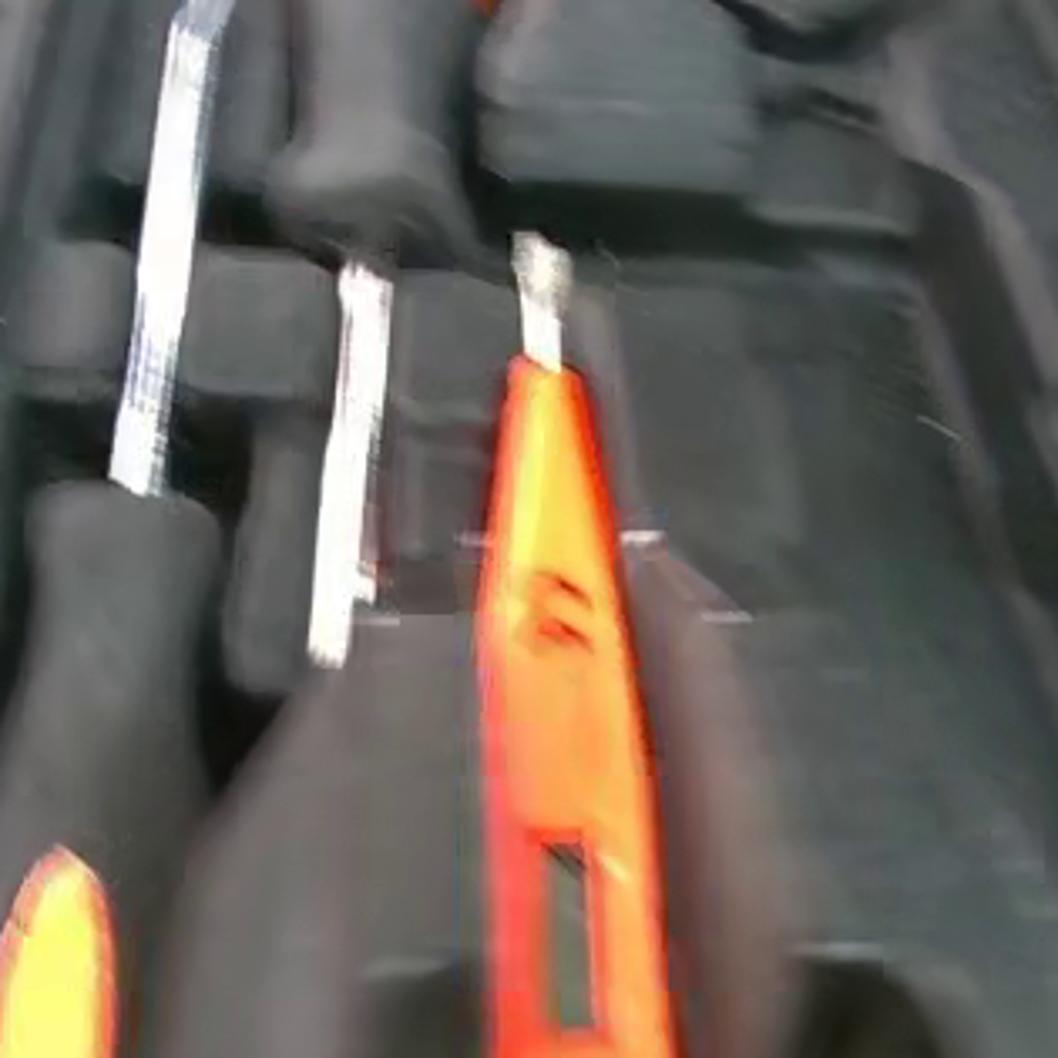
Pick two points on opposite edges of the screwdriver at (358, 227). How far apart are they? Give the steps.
Physical size ≈ 2.3 cm
Opposite edges: (284, 223), (475, 235)
Size in the image = √((475 - 284)² + (235 - 223)²) = 191 px
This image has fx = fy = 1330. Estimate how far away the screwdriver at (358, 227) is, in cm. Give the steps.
Depth = focal length × physical size / size in the image = 1330 × 2.3 / 191 = 16.0 cm
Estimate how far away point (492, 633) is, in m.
0.10
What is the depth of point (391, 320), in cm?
14.3
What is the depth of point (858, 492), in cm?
15.3
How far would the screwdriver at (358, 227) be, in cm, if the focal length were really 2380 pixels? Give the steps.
Depth = focal length × physical size / size in the image = 2380 × 2.3 / 191 = 28.7 cm
